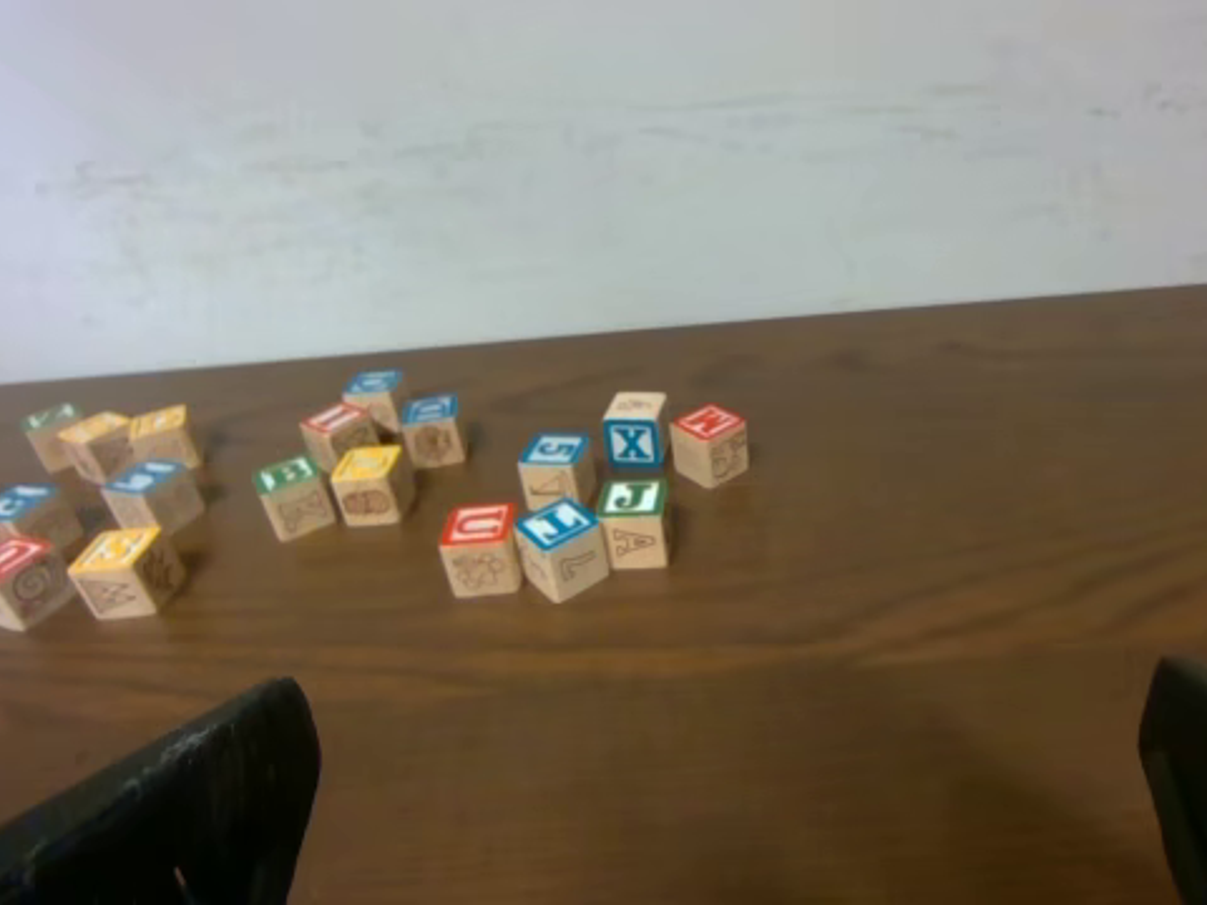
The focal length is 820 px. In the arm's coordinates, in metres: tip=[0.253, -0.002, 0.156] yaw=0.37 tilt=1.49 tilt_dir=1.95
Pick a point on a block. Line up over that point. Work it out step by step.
Block: pixel (559, 531)
Going straight down, the gripper lands: below the picture
Gap right in the picture ≈ -0.080 m
Gap up in the picture ≈ 0.227 m
Picture right, in the arm's axes = (cos(yaw), sin(yaw)) = (cos(0.37), sin(0.37)) = (0.932, 0.362)
Picture up, in the arm's axes = (-sin(yaw), cos(yaw)) = (-0.362, 0.932)
Move = gap right × picture right + gap up × picture up = -0.080 × (0.932, 0.362) + 0.227 × (-0.362, 0.932) = (-0.157, 0.183) m
New position = tip + move = (0.253, -0.002) + (-0.157, 0.183) = (0.096, 0.181) m
Length of the move = √((-0.157)² + 0.183²) = 0.241 m
Lined up to begin with (within 0.02 m)? 0.241 ≥ 0.02, so no
